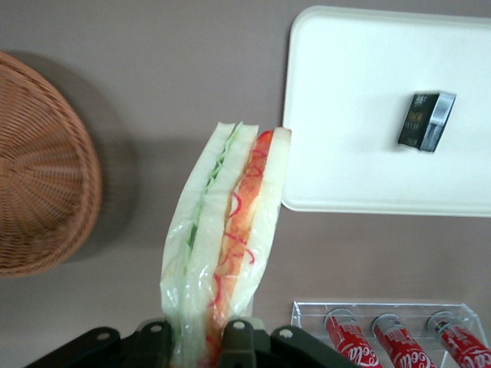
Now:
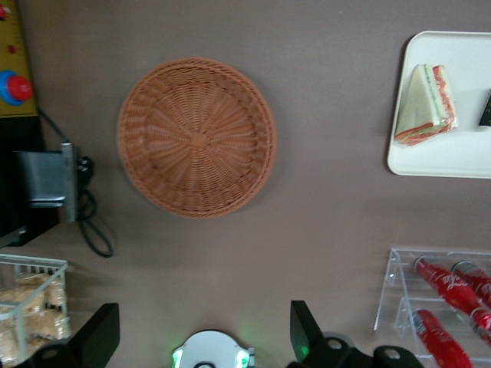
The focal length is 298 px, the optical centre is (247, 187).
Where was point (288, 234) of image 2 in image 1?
[152, 288]
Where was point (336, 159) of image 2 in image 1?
hidden
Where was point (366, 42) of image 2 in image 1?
[234, 21]
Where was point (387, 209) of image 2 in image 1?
[284, 254]
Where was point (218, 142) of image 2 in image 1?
[26, 166]
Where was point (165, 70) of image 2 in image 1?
out of view
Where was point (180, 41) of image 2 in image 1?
out of view
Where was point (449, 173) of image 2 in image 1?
[363, 207]
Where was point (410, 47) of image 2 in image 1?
[299, 32]
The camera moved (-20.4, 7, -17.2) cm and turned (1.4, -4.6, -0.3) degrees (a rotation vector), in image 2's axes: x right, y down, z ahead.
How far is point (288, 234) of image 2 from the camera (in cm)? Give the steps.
In image 1: (152, 288)
Lens distortion: small
Corrected for the turn = (152, 288) rotated by (-1.4, 4.6, 0.3) degrees = (177, 293)
Disparity in x = 177 - 288 = -111 px
Pixels from centre = 177 - 247 = -70 px
Depth = (focal length * move right - pixels from centre * move ahead) / disparity = (298 * (-20.4) - (-70) * (-17.2)) / (-111) = (-6079.2 - 1204) / (-111) = -7283.2 / (-111) = 65.6 cm
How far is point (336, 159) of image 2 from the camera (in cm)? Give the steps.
In image 1: hidden, so can't triangulate
Depth ~ 60.6 cm
